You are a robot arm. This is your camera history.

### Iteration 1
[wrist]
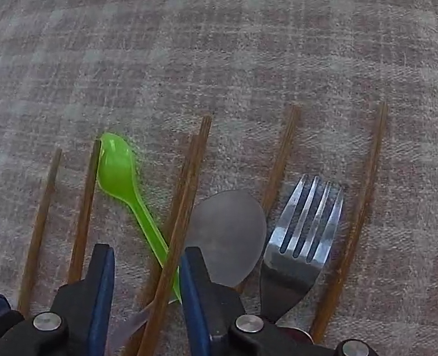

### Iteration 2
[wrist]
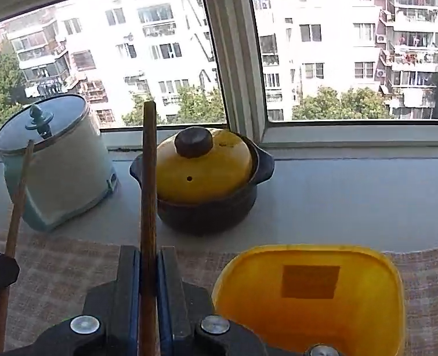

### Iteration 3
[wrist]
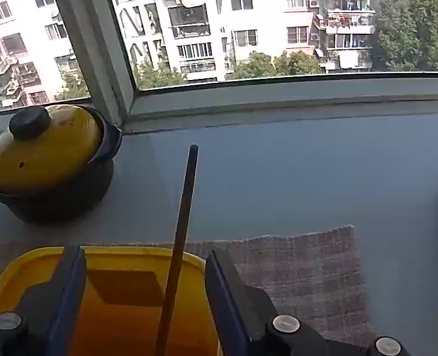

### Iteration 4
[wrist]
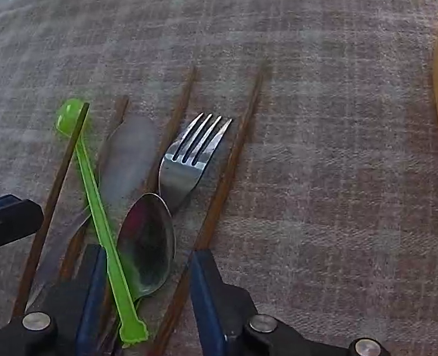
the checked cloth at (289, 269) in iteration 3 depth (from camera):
34.1 centimeters
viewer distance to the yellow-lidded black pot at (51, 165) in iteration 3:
34.9 centimeters
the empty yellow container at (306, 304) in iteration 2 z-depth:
32.6 centimeters
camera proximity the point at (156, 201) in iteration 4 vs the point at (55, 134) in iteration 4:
The point at (156, 201) in iteration 4
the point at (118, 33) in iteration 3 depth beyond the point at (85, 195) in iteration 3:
7.7 centimeters
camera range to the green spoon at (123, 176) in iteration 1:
16.8 centimeters
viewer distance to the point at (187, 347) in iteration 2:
7.5 centimeters
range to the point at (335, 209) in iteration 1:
14.6 centimeters
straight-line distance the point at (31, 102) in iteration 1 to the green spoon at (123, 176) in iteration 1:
9.9 centimeters
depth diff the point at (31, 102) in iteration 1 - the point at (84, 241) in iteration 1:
3.4 centimeters
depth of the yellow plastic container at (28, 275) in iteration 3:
20.5 centimeters
